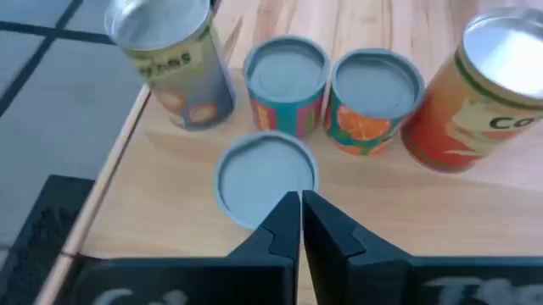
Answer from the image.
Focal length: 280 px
Question: Give me the range from the camera to the spot at pixel (2, 204). Roughly is fine.
Answer: Approx. 109 centimeters

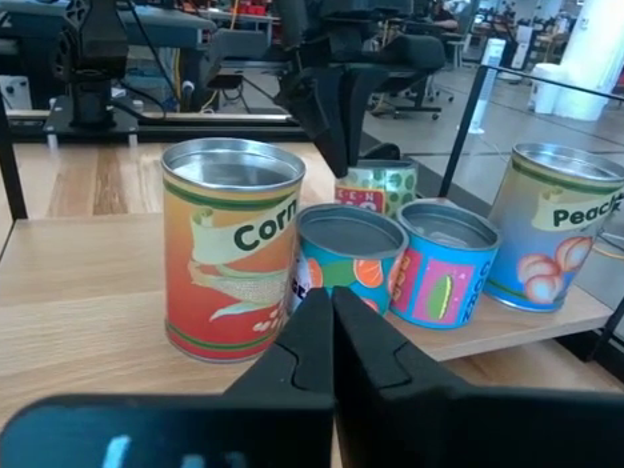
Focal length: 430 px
Question: Give me the range from the camera to the tall Corn can at (230, 246). Roughly is fine.
Answer: Approx. 19 centimeters

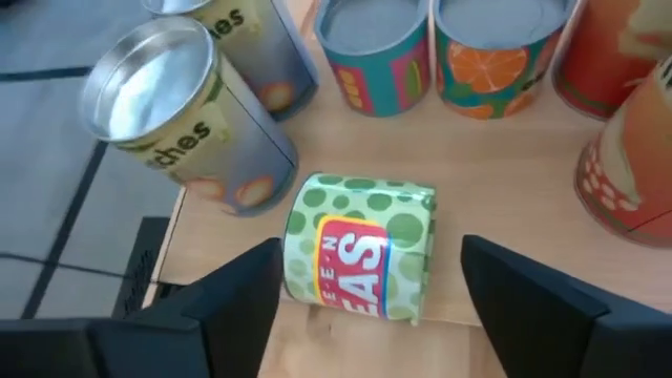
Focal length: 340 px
Question: Give me the range from the camera to the silver peach tin at (183, 116). Roughly is fine.
Answer: Approx. 14 centimeters

